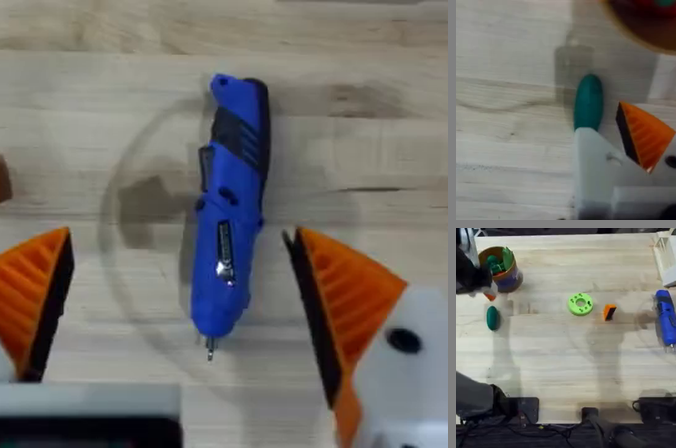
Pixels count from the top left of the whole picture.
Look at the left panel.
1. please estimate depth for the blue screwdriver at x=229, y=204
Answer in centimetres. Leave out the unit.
34.2
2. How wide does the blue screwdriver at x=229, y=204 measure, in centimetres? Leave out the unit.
5.1
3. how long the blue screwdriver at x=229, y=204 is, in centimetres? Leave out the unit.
19.8
